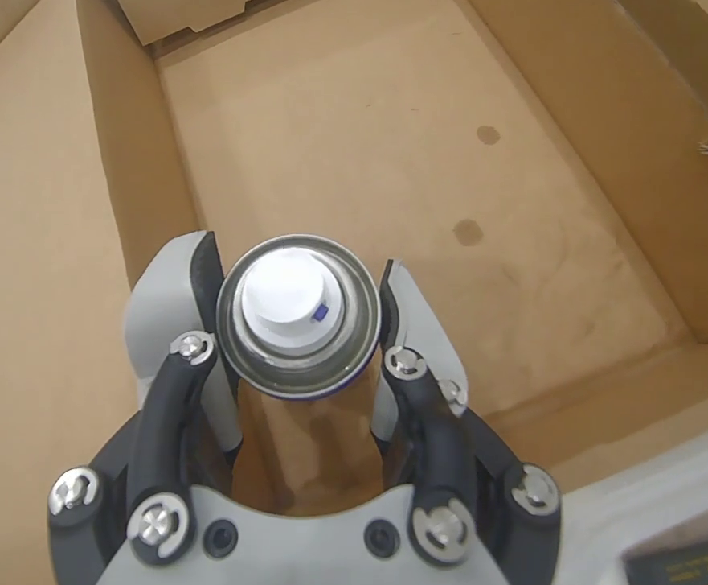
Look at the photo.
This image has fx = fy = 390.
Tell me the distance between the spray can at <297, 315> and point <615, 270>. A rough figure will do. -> about 16 cm
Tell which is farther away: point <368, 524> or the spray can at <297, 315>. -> the spray can at <297, 315>
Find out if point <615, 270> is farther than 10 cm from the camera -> yes
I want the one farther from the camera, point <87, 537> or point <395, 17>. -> point <395, 17>
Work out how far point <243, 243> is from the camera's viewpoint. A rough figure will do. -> about 20 cm
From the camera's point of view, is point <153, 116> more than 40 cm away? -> no
